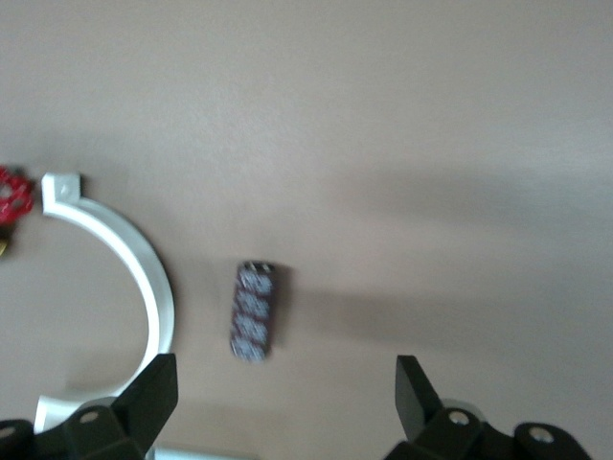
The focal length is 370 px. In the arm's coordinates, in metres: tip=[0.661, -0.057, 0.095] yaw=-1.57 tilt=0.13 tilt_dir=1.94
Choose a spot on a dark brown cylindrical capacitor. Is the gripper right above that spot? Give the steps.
Dark brown cylindrical capacitor: pixel (256, 277)
Going straight down, the gripper lands at: (312, 303)
Error right in the image ≈ -0.033 m
Error up in the image ≈ 0.025 m
Image right, in the arm's axes = (cos(yaw), sin(yaw)) = (cos(-1.57), sin(-1.57)) = (0.001, -1.000)
Image up, in the arm's axes = (-sin(yaw), cos(yaw)) = (1.000, 0.001)
Move = error right × image right + error up × image up = -0.033 × (0.001, -1.000) + 0.025 × (1.000, 0.001) = (0.025, 0.033) m
New position = tip + move = (0.661, -0.057) + (0.025, 0.033) = (0.686, -0.024) m
Length of the move = √(0.025² + 0.033²) = 0.041 m
Lined up (within 0.02 m)? 0.041 ≥ 0.02, so no
